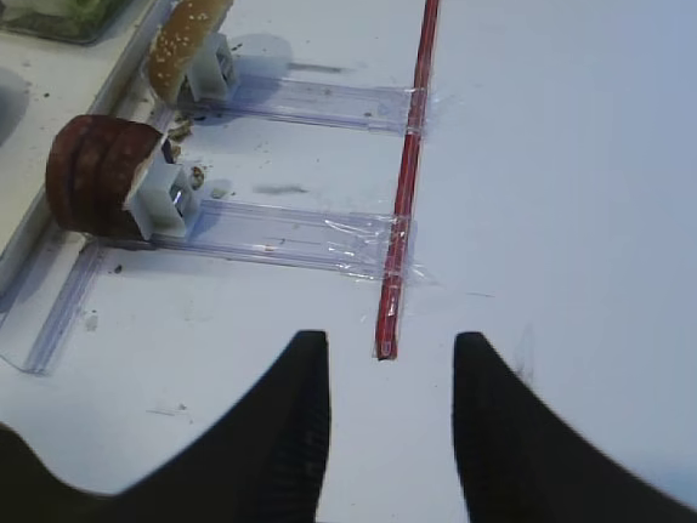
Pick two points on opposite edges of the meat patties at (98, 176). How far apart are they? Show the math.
True span ≈ 6.1 cm
Opposite edges: (85, 232), (112, 117)
Apparent span = √((112 - 85)² + (232 - 117)²) = 118 px
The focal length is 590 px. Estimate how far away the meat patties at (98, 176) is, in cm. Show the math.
Distance from the camera = focal length × true span / apparent span = 590 × 6.1 / 118 = 30.5 cm
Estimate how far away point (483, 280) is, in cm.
32.5
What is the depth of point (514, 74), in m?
0.422
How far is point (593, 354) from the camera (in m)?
0.301
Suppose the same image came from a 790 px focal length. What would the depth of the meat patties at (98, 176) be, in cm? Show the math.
Distance from the camera = focal length × true span / apparent span = 790 × 6.1 / 118 = 40.8 cm
